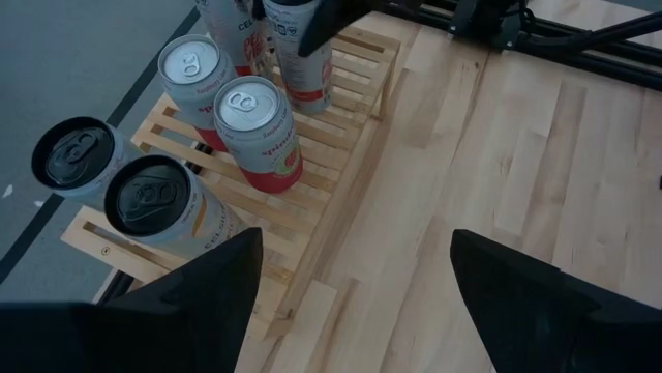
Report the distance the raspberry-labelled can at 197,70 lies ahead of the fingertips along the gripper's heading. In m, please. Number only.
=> 0.205
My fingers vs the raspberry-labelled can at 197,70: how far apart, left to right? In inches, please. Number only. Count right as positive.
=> -5.0
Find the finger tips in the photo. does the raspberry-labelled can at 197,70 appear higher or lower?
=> higher
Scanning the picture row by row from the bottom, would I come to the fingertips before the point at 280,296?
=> no
